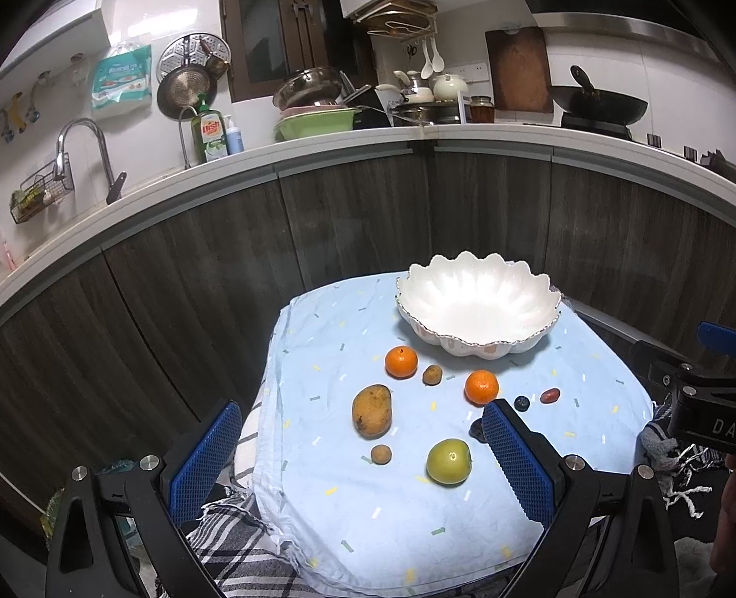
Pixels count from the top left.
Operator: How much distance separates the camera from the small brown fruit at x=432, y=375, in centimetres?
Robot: 38 centimetres
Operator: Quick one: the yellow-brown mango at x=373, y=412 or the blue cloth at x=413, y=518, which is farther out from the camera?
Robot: the yellow-brown mango
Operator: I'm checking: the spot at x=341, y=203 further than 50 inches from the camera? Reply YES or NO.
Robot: NO
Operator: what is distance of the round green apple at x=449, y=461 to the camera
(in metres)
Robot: 0.24 metres
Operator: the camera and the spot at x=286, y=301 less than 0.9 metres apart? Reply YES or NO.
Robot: YES
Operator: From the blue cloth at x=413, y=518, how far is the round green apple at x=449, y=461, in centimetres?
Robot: 7 centimetres
